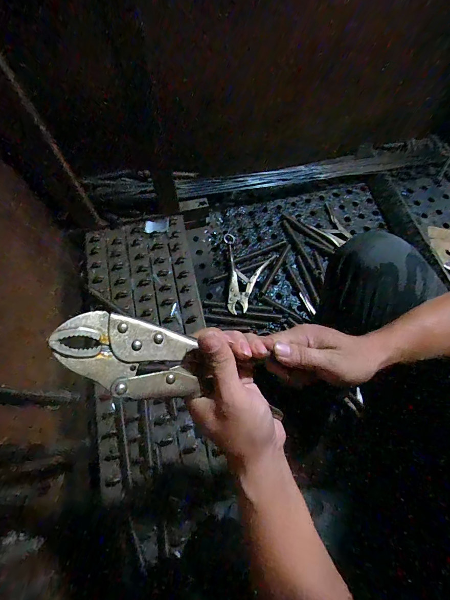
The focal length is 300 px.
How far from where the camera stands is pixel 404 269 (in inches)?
34.85

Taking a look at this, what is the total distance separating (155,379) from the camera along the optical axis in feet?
0.80

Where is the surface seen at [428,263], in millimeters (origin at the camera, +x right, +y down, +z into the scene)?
(602, -107, 884)

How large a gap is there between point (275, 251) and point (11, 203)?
0.70m

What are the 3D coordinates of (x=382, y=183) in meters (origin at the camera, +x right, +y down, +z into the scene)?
(0.528, -0.389, 0.995)

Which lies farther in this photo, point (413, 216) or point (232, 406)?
point (413, 216)

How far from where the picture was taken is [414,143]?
971mm

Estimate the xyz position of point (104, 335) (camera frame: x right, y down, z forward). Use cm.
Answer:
(-9.2, 2.7, 23.0)

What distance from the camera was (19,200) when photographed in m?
0.71

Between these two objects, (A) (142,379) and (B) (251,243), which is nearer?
(A) (142,379)

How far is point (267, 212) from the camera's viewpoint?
0.99m

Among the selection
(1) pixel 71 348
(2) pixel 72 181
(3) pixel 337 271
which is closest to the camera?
(1) pixel 71 348

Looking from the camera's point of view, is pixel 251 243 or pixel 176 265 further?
pixel 251 243

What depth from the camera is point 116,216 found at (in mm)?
862

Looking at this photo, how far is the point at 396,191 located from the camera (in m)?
0.99

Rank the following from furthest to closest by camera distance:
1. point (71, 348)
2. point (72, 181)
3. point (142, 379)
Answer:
point (72, 181)
point (142, 379)
point (71, 348)

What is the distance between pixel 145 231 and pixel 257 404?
2.413 ft

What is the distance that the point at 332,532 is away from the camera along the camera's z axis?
12.71 inches

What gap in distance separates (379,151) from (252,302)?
70.9 cm

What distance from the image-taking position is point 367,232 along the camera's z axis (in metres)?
0.95

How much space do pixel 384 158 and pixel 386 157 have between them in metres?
0.01

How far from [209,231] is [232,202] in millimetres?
124
